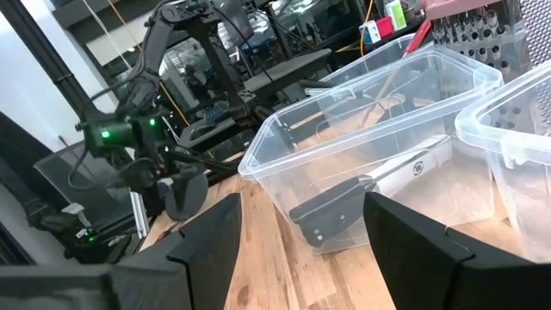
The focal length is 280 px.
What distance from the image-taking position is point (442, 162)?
275 millimetres

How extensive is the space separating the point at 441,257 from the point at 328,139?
39.4 cm

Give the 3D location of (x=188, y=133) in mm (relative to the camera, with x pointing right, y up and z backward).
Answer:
(-435, 99, -1315)

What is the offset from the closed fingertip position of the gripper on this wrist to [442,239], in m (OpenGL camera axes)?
(0.029, -0.002, 0.043)

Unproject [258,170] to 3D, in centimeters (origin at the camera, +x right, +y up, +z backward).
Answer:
(-2.2, -1.6, -28.5)

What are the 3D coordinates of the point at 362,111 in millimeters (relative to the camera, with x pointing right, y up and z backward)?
(129, 67, -430)

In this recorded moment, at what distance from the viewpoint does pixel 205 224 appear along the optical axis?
77 mm

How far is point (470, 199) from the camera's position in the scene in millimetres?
295

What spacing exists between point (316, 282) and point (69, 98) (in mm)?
697

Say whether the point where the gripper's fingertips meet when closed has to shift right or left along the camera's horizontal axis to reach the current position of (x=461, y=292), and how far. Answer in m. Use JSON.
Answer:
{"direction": "right", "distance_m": 0.027}

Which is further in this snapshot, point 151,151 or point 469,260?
point 151,151

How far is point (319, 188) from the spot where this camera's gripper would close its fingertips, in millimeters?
195

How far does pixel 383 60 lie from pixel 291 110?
306 millimetres

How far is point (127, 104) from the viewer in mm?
512

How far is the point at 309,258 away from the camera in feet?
1.163

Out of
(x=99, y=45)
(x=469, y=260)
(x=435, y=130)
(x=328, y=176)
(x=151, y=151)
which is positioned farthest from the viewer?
(x=99, y=45)

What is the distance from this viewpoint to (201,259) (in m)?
0.064

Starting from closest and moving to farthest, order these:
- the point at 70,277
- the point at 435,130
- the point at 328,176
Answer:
the point at 70,277
the point at 435,130
the point at 328,176

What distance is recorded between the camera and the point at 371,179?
11.58 inches

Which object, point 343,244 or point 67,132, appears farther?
point 67,132

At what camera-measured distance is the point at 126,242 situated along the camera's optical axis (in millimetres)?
755

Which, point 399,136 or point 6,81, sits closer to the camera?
point 399,136

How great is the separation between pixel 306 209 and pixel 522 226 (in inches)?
7.49

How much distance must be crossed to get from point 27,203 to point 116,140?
1.477 ft

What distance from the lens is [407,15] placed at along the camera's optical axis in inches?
111.09

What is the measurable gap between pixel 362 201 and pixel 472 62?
17.7 cm

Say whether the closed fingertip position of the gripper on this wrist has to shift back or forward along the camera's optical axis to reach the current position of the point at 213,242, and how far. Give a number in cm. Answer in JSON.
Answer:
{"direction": "back", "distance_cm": 3.8}
